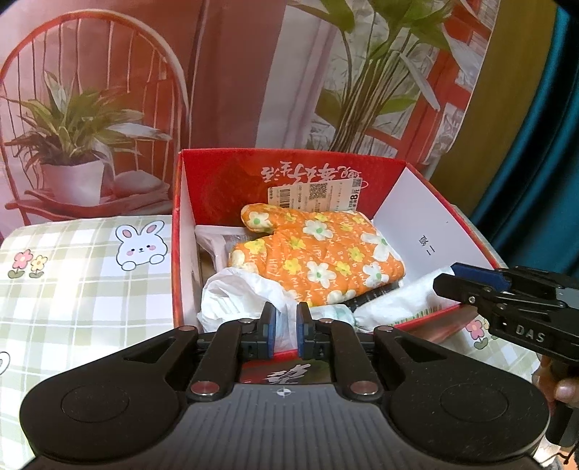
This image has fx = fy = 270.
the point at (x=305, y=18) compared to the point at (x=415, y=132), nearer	point at (x=305, y=18)
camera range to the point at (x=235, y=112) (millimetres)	377
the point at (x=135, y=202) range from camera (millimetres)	429
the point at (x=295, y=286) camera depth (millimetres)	260
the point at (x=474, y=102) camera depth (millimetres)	431
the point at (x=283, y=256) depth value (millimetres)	281
